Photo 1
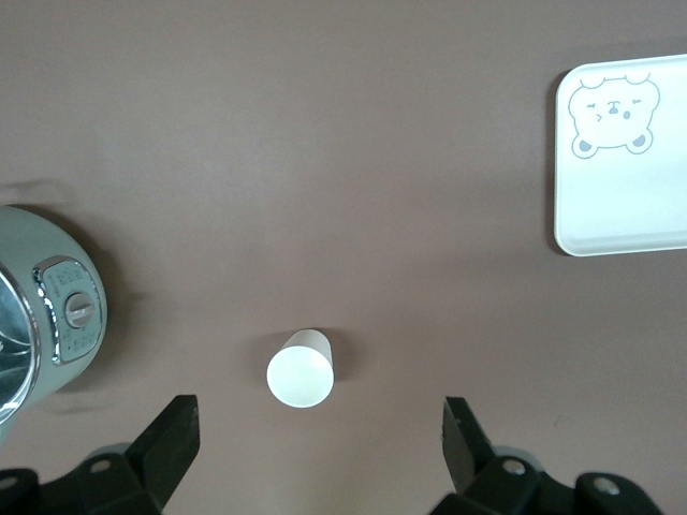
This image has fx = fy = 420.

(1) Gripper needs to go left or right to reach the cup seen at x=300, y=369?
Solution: In this image, the cup seen at x=300, y=369 sits on the gripper's left.
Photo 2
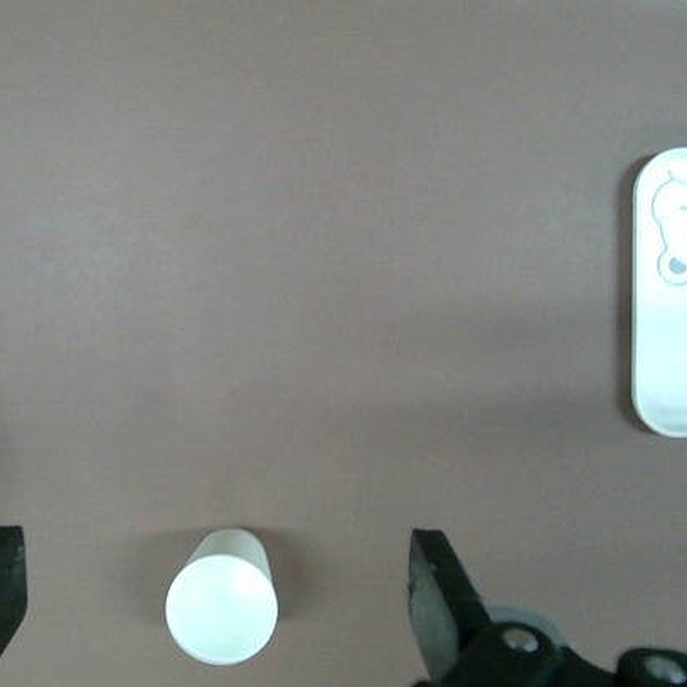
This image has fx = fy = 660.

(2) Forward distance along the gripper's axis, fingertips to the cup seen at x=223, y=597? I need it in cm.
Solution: Measured along the approach axis, the fingertips are short of the cup seen at x=223, y=597 by 26.7 cm.
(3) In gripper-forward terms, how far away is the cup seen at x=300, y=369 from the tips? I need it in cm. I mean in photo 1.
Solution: In the gripper's forward direction, the gap from the tips to the cup seen at x=300, y=369 measures 30.1 cm.
